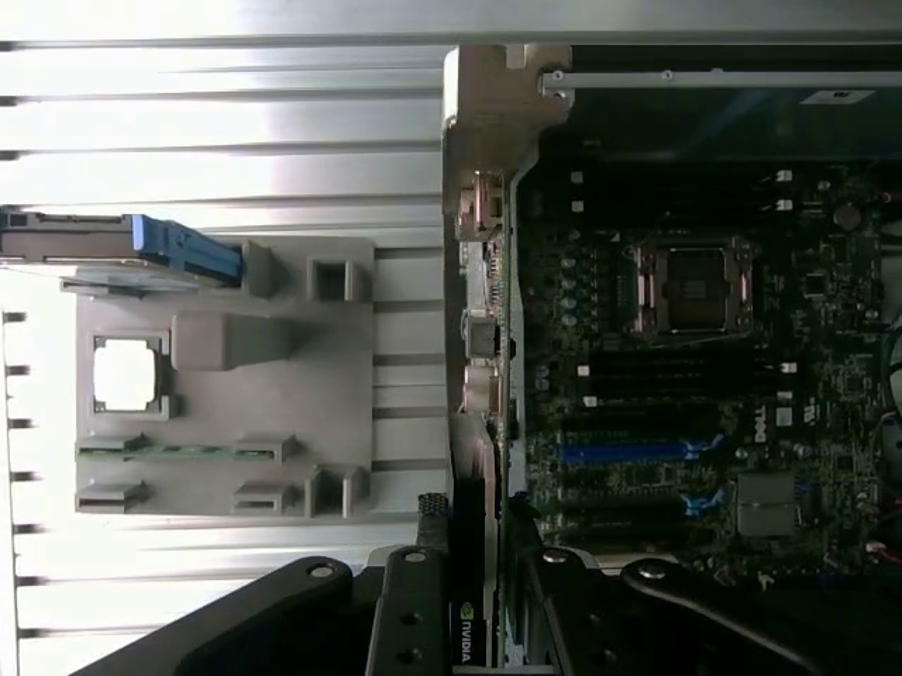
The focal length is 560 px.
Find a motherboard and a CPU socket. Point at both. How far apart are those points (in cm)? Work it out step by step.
Motherboard: at (702, 323), depth ≈ 39.8 cm
CPU socket: at (694, 282), depth ≈ 39.8 cm
Gap in the image plane ≈ 3.0 cm
Depth gap = 39.8 - 39.8 = 0.0 cm
Total distance = sqrt(gap in the image plane^2 + depth gap^2) = sqrt(3.0^2 + 0.0^2) = 3.0 cm
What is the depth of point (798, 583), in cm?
40.7
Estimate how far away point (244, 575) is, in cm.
41.4
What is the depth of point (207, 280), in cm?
34.3
